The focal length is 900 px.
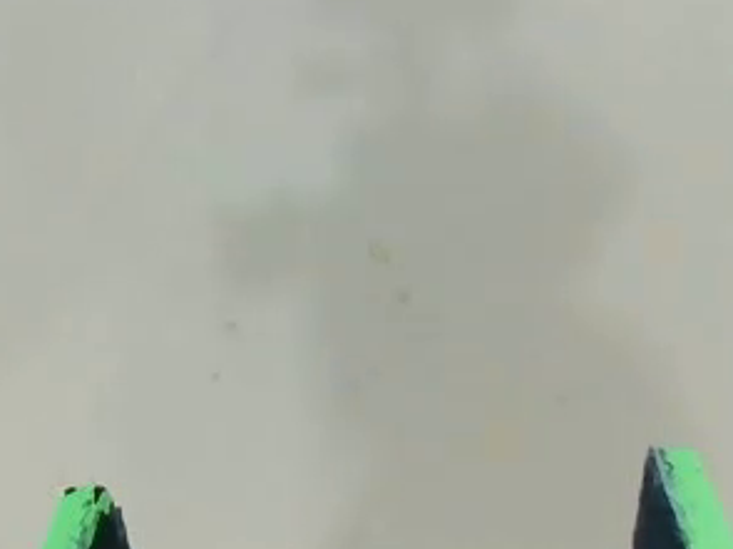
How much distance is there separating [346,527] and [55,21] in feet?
0.938

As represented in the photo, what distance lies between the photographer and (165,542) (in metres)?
0.438

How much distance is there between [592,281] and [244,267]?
0.165 m

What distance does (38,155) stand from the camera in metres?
0.407

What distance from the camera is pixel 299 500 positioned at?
1.424ft

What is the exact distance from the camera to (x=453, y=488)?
433 mm

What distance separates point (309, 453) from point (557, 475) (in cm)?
12.4

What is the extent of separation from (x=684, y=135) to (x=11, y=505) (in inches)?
15.28

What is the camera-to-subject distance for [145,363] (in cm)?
42.4

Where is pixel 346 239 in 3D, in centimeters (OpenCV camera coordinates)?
(-0.9, -1.6, 41.4)

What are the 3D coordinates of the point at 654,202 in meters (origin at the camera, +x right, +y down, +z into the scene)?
(0.138, -0.034, 0.413)

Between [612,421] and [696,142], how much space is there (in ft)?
0.462

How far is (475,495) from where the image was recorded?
434 millimetres

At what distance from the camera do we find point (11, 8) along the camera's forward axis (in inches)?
15.55

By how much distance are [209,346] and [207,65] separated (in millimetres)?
133

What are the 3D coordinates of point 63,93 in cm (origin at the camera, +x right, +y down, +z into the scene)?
(-14.3, -8.7, 40.2)

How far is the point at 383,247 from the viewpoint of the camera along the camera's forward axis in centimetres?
41.5

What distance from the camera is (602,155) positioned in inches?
16.10
